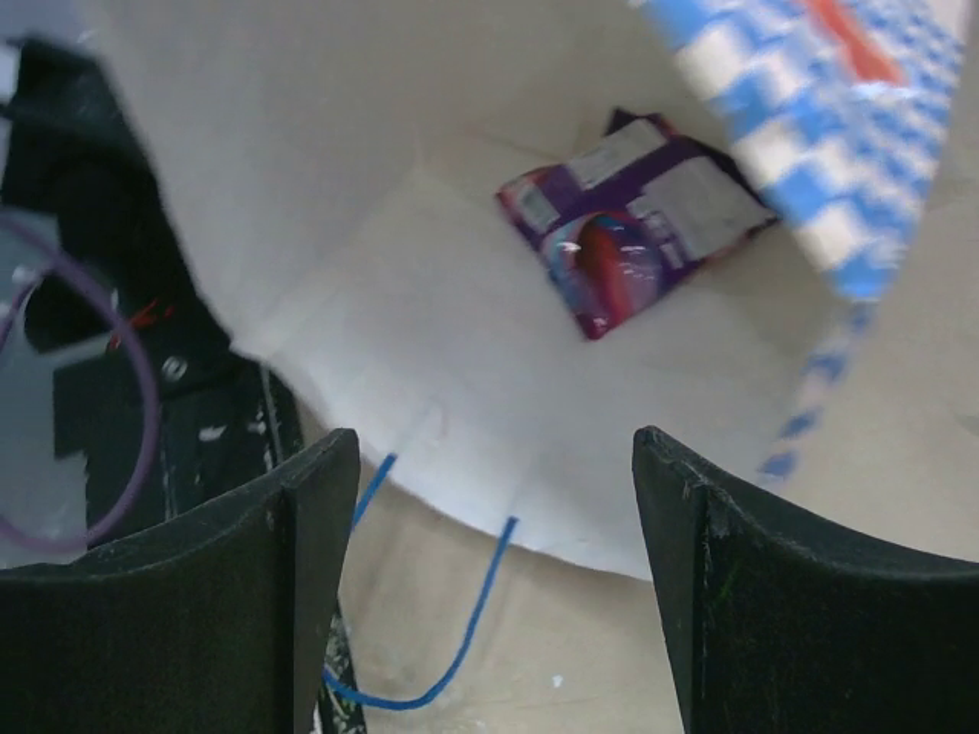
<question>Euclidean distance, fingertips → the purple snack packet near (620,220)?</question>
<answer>Around 264 mm.</answer>
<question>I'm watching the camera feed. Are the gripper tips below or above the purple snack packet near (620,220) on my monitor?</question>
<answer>Below.</answer>
